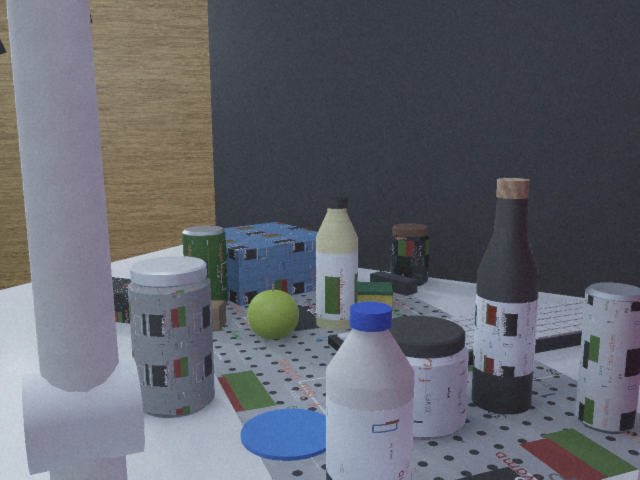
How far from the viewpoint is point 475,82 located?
3.868ft

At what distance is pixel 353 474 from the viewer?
17.22 inches

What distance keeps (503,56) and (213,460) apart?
0.911 meters

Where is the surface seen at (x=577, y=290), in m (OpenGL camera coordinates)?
(0.474, -0.093, -1.147)

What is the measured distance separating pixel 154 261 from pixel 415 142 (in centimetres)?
75.7

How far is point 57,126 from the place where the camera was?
352 mm

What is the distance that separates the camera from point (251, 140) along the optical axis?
1470 millimetres

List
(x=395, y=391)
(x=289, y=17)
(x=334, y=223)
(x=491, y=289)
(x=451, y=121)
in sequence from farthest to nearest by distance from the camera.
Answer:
(x=289, y=17) > (x=451, y=121) > (x=334, y=223) > (x=491, y=289) > (x=395, y=391)

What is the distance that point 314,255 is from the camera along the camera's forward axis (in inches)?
41.46

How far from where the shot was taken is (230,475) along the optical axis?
517 mm

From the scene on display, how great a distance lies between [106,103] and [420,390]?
2661mm

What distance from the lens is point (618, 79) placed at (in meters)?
1.055

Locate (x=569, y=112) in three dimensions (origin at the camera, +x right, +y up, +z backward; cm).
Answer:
(44.2, 22.6, -110.3)

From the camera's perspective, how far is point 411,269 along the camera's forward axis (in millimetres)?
1077

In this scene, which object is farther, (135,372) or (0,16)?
(0,16)

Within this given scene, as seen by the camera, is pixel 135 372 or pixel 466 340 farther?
pixel 466 340

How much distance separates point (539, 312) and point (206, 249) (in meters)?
0.496
